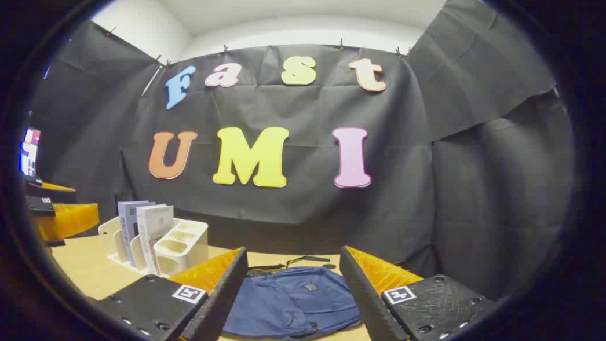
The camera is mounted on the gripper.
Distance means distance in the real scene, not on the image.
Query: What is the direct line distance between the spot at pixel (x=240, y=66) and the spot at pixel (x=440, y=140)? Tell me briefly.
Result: About 47.5 inches, straight-line.
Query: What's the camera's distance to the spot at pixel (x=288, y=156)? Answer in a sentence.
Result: The camera is 33.4 inches from the spot at pixel (x=288, y=156).
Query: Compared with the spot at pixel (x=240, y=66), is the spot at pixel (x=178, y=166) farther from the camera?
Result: No
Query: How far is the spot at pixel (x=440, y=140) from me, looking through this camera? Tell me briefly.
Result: 26.6 inches, roughly.
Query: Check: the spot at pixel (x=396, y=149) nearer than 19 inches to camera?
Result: No
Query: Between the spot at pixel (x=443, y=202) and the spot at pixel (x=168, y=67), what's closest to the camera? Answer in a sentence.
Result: The spot at pixel (x=443, y=202) sits closer.
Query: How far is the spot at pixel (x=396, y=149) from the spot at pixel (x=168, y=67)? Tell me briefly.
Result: Around 70.3 inches, point to point.
